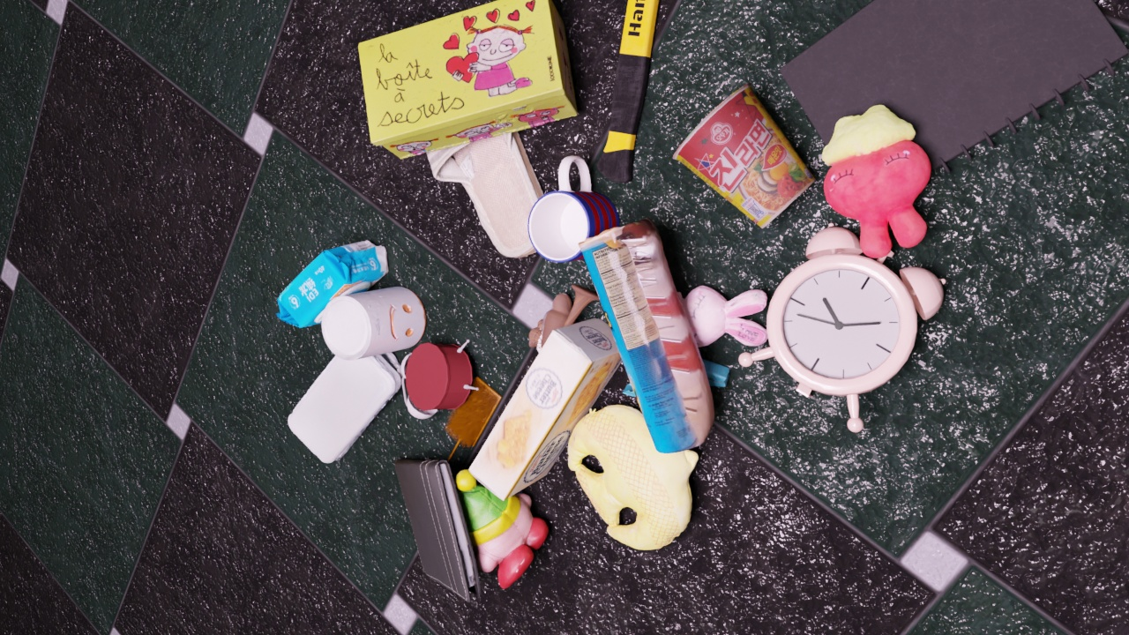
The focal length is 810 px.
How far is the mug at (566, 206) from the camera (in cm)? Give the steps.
Edges: (538, 253), (605, 196)
Physical size ~ 9.6 cm
Size in the image = sqrt((605 - 538)**2 + (253 - 196)**2) = 88 px
Distance from the camera = focal length * physical size / size in the image = 810 * 9.6 / 88 = 88.4 cm
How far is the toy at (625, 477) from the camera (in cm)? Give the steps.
Edges: (632, 407), (633, 549)
Physical size ~ 15.7 cm
Size in the image = sqrt((633 - 632)**2 + (549 - 407)**2) = 142 px
Distance from the camera = focal length * physical size / size in the image = 810 * 15.7 / 142 = 89.6 cm
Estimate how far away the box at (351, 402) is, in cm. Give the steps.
Edges: (381, 355), (305, 446)
Physical size ~ 16.1 cm
Size in the image = sqrt((381 - 305)**2 + (446 - 355)**2) = 119 px
Distance from the camera = focal length * physical size / size in the image = 810 * 16.1 / 119 = 109.6 cm
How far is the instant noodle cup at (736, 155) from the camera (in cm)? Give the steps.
Edges: (703, 118), (788, 207)
Physical size ~ 11.8 cm
Size in the image = sqrt((788 - 703)**2 + (207 - 118)**2) = 123 px
Distance from the camera = focal length * physical size / size in the image = 810 * 11.8 / 123 = 77.7 cm
